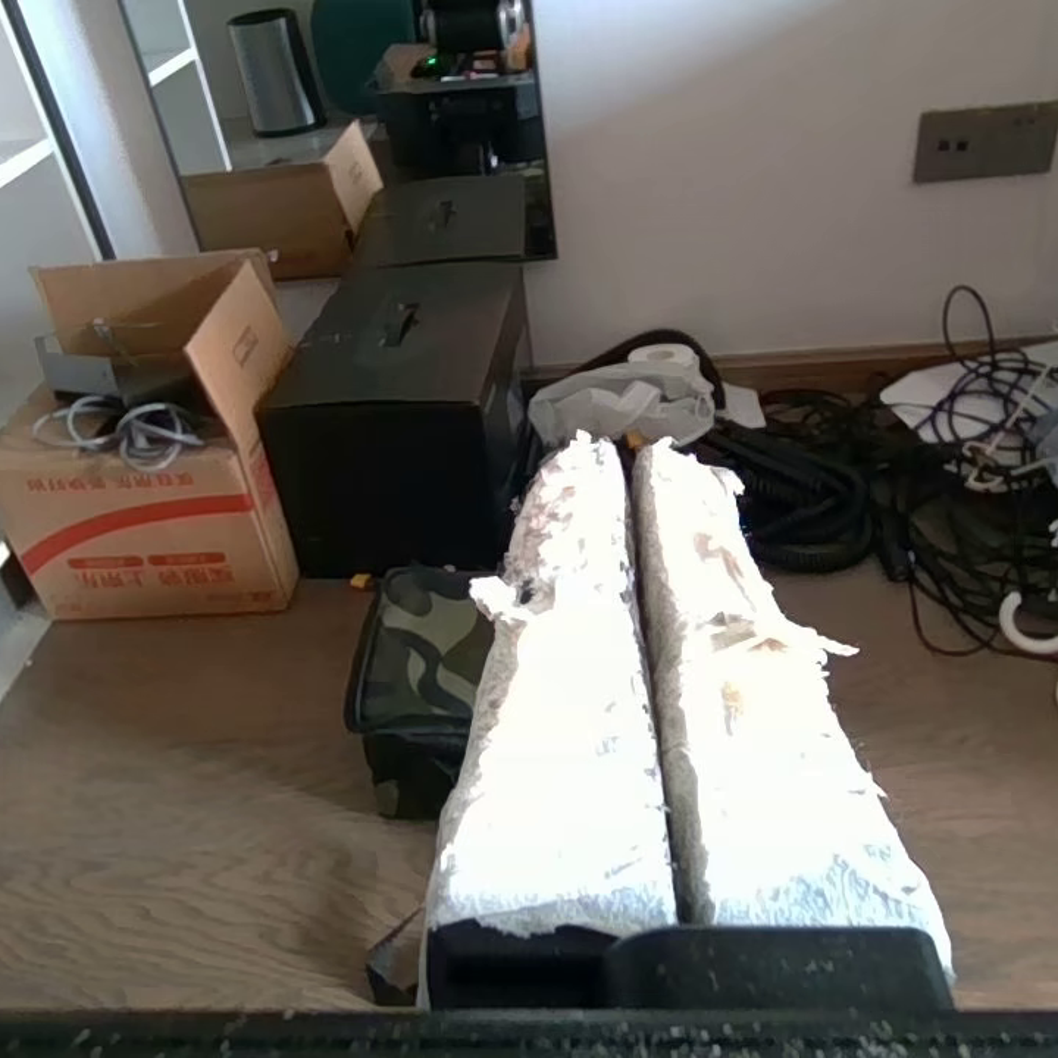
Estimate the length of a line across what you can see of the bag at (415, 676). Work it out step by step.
Physical size ~ 23.7 cm
Endpoints: (380, 814), (443, 568)
Size in pixels = sqrt((443 - 380)**2 + (814 - 568)**2) = 254 px
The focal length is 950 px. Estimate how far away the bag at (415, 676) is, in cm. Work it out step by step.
Depth = focal length * physical size / size in pixels = 950 * 23.7 / 254 = 88.6 cm
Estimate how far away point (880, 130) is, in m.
1.21
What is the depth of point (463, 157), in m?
1.25
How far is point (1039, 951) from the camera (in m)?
0.75
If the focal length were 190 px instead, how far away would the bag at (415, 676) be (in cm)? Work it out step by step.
Depth = focal length * physical size / size in pixels = 190 * 23.7 / 254 = 17.7 cm
